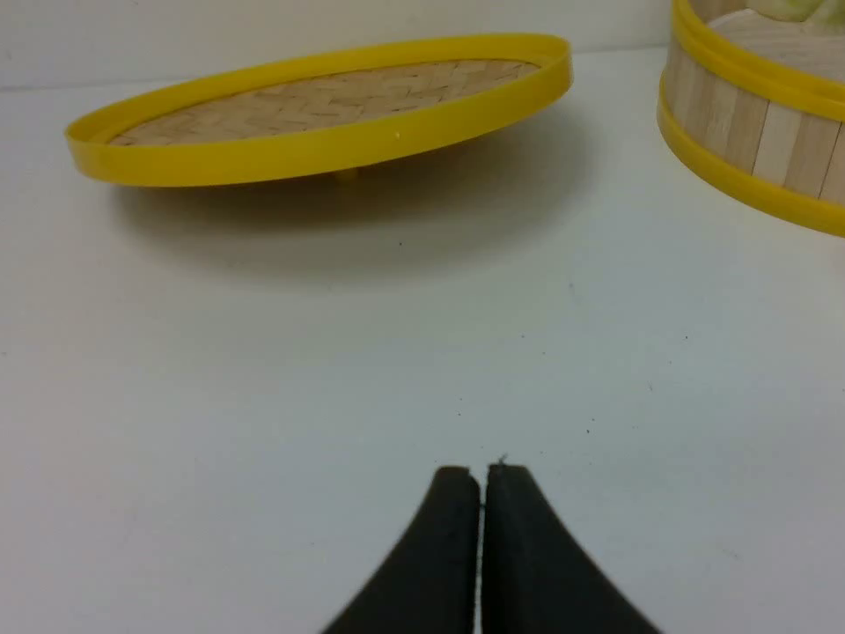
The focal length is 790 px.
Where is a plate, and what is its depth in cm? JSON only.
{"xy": [202, 115], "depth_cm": 45.9}
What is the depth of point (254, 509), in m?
0.273
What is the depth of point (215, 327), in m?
0.345
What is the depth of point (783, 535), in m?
0.264
